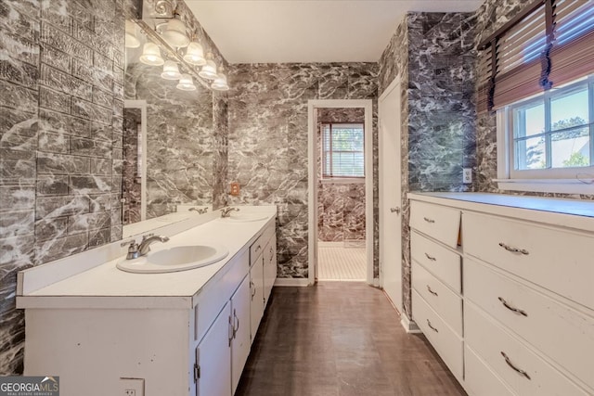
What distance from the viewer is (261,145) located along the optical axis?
2.92m

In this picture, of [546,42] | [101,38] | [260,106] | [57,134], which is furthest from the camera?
[260,106]

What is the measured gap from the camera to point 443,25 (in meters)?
2.03

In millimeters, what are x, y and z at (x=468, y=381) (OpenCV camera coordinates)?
(863, 927, 1306)

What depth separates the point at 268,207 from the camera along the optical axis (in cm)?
290

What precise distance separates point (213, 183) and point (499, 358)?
2251mm

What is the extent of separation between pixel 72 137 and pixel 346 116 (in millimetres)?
4285

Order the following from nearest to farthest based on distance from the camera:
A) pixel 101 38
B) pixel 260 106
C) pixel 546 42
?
pixel 101 38 < pixel 546 42 < pixel 260 106

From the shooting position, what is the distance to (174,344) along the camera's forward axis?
80 centimetres

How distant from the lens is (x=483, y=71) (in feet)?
6.28

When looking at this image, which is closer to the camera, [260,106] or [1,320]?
[1,320]

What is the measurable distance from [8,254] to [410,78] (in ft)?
7.95

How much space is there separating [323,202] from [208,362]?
12.6ft

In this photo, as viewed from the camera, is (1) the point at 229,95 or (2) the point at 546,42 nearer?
(2) the point at 546,42

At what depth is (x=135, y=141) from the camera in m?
1.41

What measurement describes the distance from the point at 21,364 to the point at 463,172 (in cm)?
261

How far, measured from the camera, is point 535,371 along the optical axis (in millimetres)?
906

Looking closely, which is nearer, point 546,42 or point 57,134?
point 57,134

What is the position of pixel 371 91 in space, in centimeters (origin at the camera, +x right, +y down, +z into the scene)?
(83, -118, 288)

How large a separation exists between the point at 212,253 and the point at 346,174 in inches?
147

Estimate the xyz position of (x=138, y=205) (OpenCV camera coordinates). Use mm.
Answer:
(-880, 41, 1440)

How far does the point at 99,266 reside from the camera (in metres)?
1.10

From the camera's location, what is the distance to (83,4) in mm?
1047
